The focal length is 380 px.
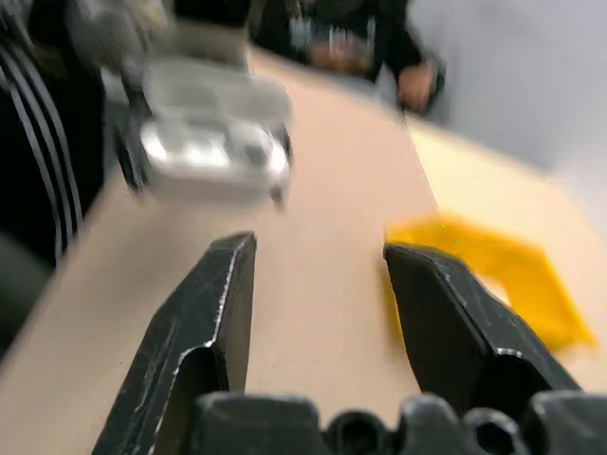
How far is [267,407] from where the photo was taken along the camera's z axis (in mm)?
53

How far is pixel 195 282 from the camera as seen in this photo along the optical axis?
2.67 inches

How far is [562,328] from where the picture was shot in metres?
0.316

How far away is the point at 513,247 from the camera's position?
0.387m

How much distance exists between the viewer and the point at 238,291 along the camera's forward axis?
0.227ft

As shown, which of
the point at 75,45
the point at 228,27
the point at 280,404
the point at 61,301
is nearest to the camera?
the point at 280,404

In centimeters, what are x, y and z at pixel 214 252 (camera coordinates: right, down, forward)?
(-1.7, 0.5, 7.7)

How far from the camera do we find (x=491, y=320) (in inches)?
2.42

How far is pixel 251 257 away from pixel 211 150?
5.8 centimetres

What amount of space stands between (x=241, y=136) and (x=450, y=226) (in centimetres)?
28.0

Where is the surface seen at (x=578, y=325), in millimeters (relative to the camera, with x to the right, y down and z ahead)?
(249, 89, 332)

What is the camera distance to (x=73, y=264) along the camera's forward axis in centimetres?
25.5

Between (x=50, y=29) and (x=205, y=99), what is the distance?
0.260 meters

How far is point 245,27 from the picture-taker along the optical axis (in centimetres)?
18.6

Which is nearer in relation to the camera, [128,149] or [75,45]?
[128,149]

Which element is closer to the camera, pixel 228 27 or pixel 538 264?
pixel 228 27

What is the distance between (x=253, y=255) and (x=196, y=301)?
0.143ft

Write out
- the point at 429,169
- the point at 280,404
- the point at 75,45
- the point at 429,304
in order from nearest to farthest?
the point at 280,404 → the point at 429,304 → the point at 75,45 → the point at 429,169

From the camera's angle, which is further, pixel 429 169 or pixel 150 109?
pixel 429 169

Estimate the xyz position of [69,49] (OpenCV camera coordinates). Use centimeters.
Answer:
(-19.7, -15.2, 32.0)

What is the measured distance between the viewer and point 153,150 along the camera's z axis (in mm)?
131

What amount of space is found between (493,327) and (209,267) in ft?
0.166
